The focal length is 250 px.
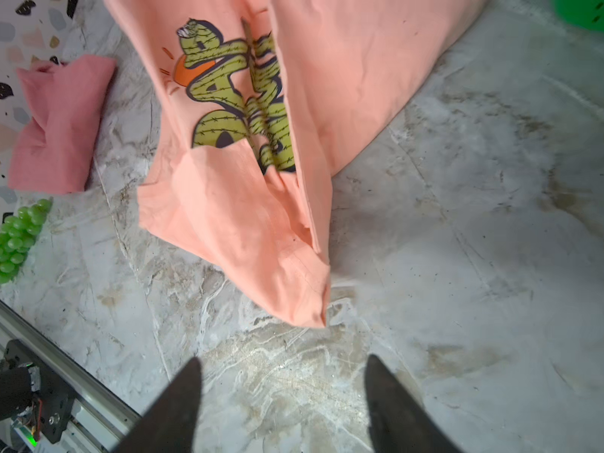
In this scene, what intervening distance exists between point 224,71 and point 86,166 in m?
0.33

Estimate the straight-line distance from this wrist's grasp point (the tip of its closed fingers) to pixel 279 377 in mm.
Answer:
186

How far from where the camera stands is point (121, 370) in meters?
0.33

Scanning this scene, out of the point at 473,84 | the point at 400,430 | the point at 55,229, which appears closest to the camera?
the point at 400,430

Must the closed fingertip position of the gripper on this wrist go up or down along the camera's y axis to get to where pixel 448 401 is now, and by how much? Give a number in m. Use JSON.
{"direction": "down", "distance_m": 0.079}

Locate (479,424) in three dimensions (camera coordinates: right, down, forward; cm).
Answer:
(13.2, 13.8, 20.2)

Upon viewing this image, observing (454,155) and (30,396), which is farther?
(30,396)

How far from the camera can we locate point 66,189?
1.225 feet

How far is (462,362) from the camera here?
0.693 ft

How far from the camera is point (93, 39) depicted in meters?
0.47

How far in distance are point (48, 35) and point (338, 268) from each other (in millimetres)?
800

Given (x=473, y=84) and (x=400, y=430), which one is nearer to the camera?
(x=400, y=430)

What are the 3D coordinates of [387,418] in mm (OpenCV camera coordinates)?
(25, 52, 76)

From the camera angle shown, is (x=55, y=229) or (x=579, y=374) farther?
(x=55, y=229)

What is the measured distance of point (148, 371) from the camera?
1.018 feet

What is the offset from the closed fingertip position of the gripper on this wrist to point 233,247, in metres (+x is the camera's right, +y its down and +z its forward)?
(-0.044, -0.035, 0.094)

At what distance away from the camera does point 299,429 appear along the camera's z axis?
24.2 centimetres

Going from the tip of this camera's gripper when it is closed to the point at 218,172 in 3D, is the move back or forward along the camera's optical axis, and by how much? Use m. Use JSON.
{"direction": "forward", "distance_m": 0.101}

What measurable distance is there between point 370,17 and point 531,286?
0.802 ft

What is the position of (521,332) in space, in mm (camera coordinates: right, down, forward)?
(162, 74, 203)

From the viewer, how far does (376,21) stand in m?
0.23

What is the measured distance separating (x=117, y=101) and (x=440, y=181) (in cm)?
50.1

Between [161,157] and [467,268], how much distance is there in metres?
0.36

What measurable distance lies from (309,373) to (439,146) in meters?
0.23

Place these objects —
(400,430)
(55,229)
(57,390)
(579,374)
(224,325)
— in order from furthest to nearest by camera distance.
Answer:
(55,229) → (57,390) → (224,325) → (579,374) → (400,430)

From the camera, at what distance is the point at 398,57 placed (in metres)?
0.24

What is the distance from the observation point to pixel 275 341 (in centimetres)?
26.2
